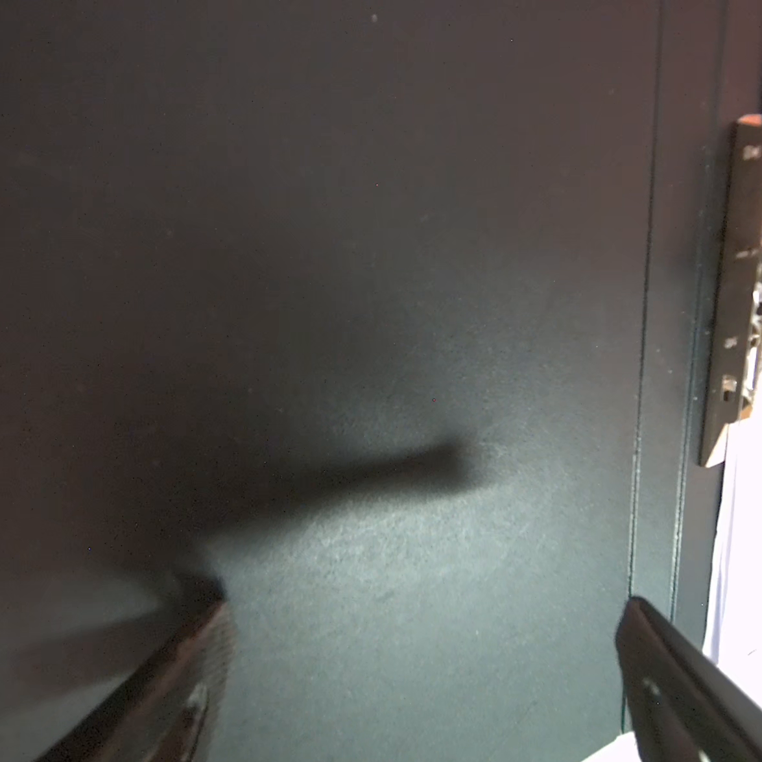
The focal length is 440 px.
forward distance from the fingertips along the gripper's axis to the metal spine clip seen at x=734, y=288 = 6.4 cm
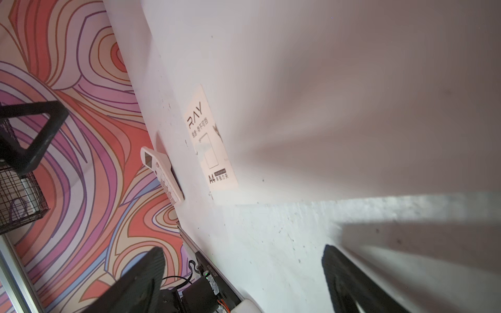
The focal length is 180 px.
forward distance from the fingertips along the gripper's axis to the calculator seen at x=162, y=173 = 27.5 cm
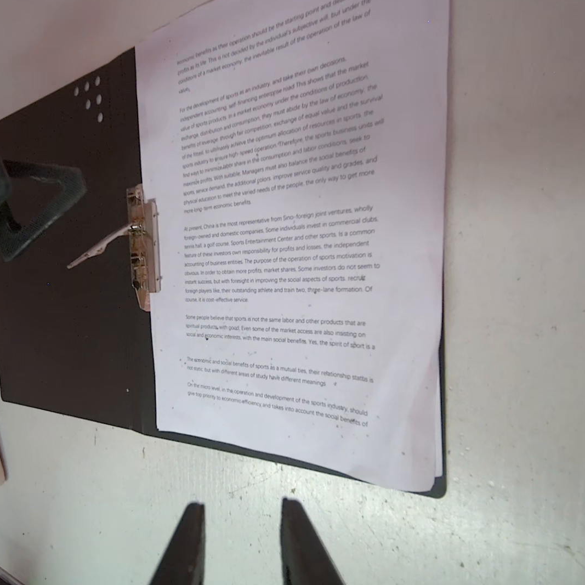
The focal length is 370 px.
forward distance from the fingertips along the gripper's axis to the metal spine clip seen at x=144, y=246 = 24.6 cm
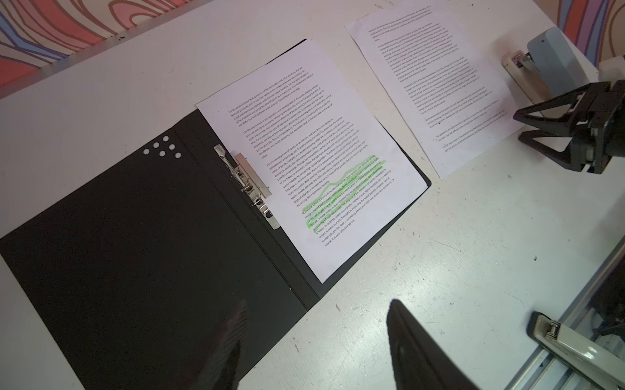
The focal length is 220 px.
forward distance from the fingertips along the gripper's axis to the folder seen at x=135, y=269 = 14.4 cm
